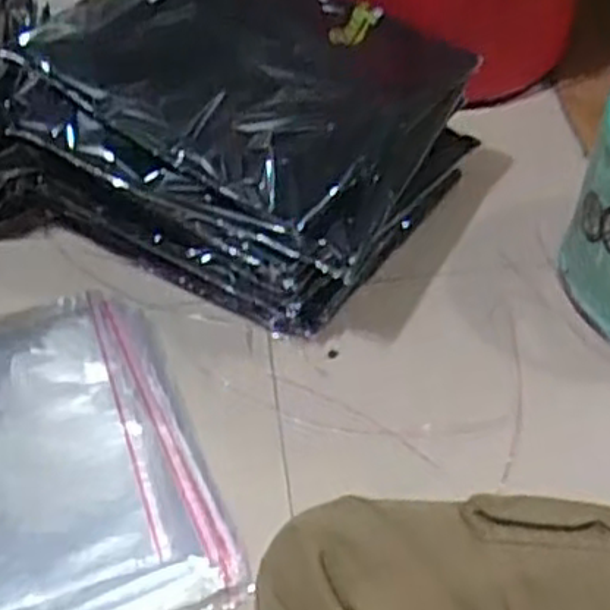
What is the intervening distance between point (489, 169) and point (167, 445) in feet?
1.45

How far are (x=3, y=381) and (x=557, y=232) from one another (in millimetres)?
559

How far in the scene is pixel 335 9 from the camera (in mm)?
924

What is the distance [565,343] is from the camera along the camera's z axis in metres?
0.83

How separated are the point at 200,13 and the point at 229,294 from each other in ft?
0.84

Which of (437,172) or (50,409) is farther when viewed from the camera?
(437,172)

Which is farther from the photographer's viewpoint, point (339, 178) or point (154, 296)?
point (154, 296)

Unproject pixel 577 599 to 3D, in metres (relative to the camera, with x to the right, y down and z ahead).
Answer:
(0.146, 0.158, 0.506)

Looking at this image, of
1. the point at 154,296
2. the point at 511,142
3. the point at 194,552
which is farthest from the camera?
the point at 511,142

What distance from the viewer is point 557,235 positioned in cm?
96.5

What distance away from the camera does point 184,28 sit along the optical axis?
2.807 feet

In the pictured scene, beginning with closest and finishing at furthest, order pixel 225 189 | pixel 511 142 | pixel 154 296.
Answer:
pixel 225 189, pixel 154 296, pixel 511 142

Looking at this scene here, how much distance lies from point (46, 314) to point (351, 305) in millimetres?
284

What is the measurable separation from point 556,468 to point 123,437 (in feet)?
1.13

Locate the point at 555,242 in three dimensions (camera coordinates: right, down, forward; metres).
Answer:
(0.249, -0.061, 0.956)

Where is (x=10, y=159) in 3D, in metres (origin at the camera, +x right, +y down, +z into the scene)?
(-0.270, -0.133, 0.869)

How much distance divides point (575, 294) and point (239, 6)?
404 mm

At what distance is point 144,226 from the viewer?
866mm

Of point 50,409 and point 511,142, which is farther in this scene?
point 511,142

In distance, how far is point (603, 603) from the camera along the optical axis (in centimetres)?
50.2

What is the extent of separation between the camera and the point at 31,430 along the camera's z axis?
2.532 feet

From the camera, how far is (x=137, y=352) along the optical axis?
0.83m

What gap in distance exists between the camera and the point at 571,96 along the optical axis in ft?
3.53
